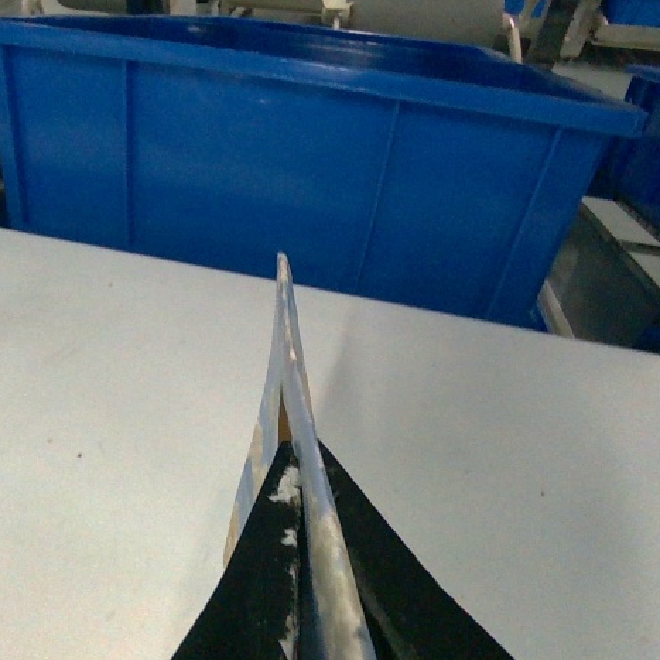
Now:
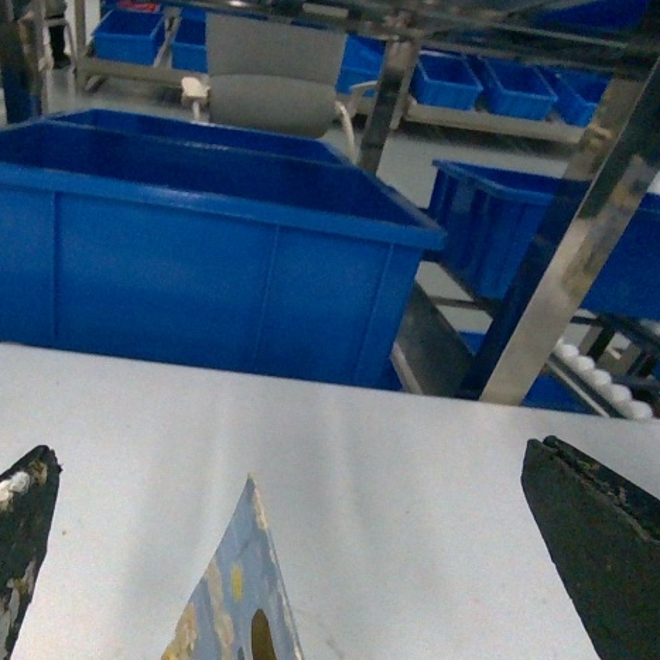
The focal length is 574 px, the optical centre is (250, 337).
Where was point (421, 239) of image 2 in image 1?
[607, 121]
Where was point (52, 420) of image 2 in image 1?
[96, 326]
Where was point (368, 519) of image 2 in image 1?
[482, 494]
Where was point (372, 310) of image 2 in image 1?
[521, 224]
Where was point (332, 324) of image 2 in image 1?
[465, 241]
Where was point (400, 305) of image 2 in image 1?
[563, 219]
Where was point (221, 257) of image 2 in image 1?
[323, 147]
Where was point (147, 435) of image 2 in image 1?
[204, 354]
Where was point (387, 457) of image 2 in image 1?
[522, 415]
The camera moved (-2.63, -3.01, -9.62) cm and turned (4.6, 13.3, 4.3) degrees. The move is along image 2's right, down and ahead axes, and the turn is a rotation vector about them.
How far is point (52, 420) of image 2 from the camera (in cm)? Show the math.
Same point in image 1: (96, 326)
Lens distortion: small
With the camera's turn undone = (96, 326) rotated by (-4.6, -13.3, -4.3) degrees = (-59, 392)
Shift in x = -59 - 52 = -111 px
Pixels from centre = -59 - 250 = -309 px
Depth = (focal length · move right - pixels from centre · move ahead) / shift = (574 · (-2.63) - (-309) · (-9.62)) / (-111) = (-1509.62 - 2972.58) / (-111) = -4482.2 / (-111) = 40.4 cm
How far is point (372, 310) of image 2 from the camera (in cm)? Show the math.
Same point in image 1: (521, 224)
Lens distortion: small
With the camera's turn undone = (521, 224) rotated by (-4.6, -13.3, -4.3) degrees = (363, 264)
Shift in y = 264 - 310 = -46 px
Pixels from centre = 264 - 337 = -73 px
Depth = (focal length · move down - pixels from centre · move ahead) / shift = (574 · (-3.01) - (-73) · (-9.62)) / (-46) = (-1727.74 - 702.26) / (-46) = -2430 / (-46) = 52.8 cm
